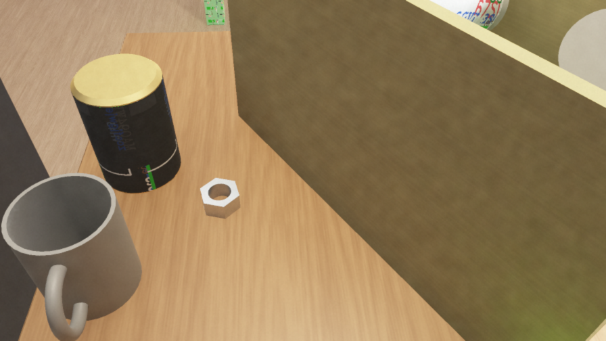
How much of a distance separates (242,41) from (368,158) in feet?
0.591

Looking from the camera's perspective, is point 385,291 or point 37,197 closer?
point 37,197

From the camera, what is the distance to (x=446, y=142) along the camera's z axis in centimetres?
29.2

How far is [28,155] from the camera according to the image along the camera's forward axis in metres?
0.787

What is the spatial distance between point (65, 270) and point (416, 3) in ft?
0.898

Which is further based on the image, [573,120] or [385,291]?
[385,291]

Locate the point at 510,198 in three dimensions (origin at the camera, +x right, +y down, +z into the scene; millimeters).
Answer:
(114, 15, 269)

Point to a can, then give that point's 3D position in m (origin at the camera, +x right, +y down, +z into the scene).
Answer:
(128,122), at (-0.142, -0.039, 0.398)

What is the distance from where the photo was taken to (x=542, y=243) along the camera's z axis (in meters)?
0.264

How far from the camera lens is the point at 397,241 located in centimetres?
38.3

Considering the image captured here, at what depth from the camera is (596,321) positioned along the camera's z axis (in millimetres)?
256

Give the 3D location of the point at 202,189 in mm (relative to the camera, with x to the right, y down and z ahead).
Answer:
(-91, 17, 443)

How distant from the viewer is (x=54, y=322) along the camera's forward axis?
11.93 inches

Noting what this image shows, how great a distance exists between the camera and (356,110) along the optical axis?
35.5 cm

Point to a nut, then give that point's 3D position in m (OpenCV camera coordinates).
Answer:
[220,191], at (-0.077, 0.019, 0.456)

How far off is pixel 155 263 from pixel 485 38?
30.4 centimetres

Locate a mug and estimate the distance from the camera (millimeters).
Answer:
(82, 265), 326 millimeters

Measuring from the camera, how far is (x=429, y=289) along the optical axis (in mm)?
374

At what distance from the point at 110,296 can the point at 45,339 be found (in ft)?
0.181
